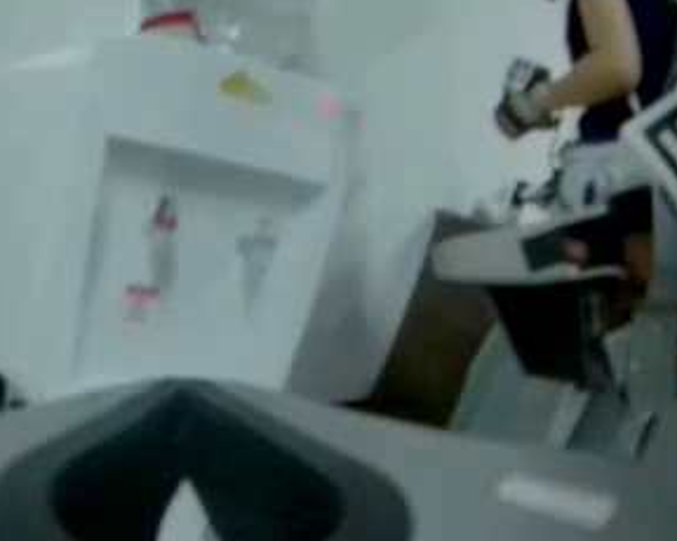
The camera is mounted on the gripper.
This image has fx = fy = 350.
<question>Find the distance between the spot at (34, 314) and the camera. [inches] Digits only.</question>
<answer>19.9</answer>
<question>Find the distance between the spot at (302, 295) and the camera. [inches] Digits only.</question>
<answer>17.3</answer>
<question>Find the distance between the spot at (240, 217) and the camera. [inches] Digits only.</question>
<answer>14.9</answer>
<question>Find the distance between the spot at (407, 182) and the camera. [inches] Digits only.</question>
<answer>38.9</answer>
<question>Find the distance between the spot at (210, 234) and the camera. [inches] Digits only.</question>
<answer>14.3</answer>
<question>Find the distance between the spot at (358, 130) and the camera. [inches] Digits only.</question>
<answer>15.6</answer>
